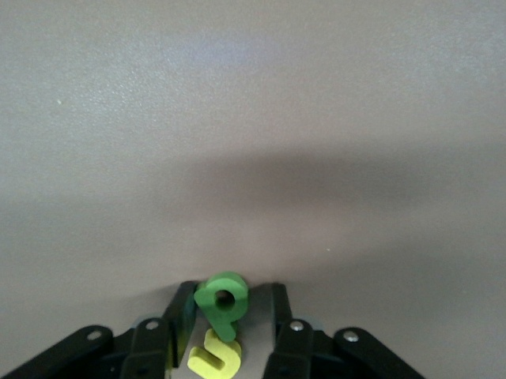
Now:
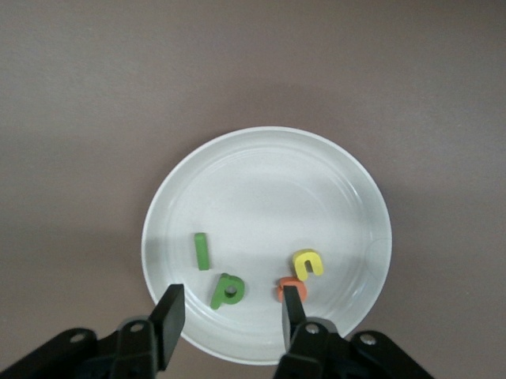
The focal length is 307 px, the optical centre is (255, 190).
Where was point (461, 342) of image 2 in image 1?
out of view
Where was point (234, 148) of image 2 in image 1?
out of view
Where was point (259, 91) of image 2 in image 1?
out of view
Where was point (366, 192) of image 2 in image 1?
out of view
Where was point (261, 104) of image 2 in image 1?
out of view
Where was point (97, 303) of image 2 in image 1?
[480, 179]
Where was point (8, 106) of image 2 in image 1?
out of view
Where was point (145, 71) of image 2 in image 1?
out of view
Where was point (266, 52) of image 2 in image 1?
out of view
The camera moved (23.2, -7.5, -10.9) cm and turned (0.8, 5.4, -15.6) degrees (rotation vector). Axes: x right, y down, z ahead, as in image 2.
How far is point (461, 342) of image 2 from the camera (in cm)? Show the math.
Match in image 1: out of view, so can't triangulate
Depth by eye ≈ 29.4 cm
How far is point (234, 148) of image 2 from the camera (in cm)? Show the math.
Match in image 1: out of view, so can't triangulate
Depth by eye ≈ 23.6 cm
